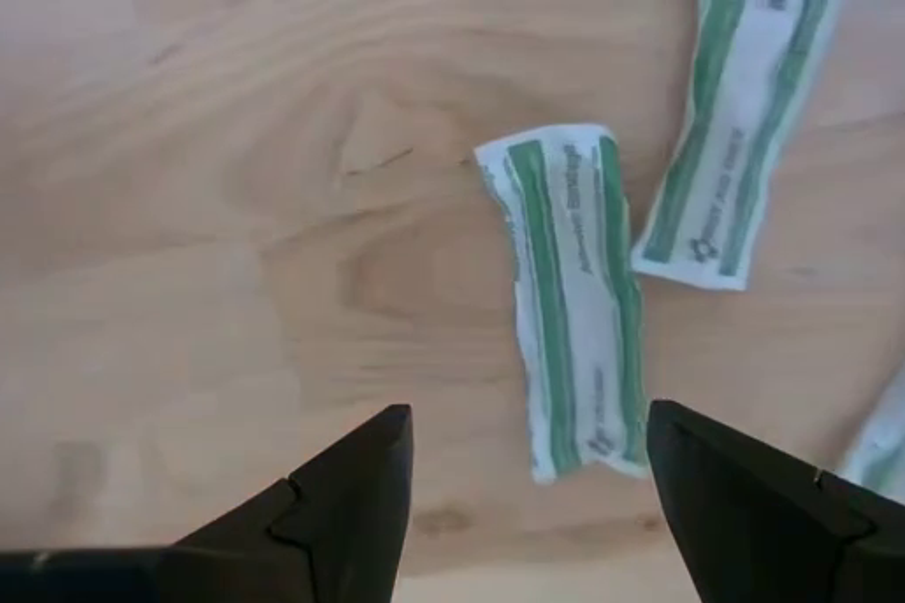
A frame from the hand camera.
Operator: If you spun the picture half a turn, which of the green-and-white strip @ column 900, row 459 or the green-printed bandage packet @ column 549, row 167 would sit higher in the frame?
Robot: the green-and-white strip
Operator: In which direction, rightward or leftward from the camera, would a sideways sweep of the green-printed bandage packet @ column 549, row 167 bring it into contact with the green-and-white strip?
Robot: rightward
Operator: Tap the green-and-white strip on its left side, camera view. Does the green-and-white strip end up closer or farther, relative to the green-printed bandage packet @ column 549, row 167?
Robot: farther
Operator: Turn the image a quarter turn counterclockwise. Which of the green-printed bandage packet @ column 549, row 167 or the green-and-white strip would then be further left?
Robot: the green-printed bandage packet
